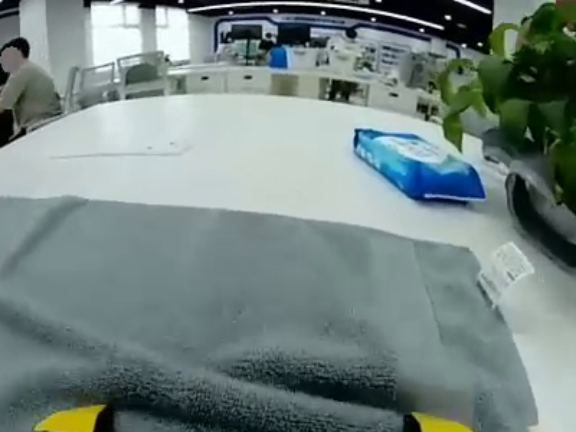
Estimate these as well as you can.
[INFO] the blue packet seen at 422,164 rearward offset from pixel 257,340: 0.17m
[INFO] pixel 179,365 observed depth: 0.11m
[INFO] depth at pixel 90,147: 0.43m
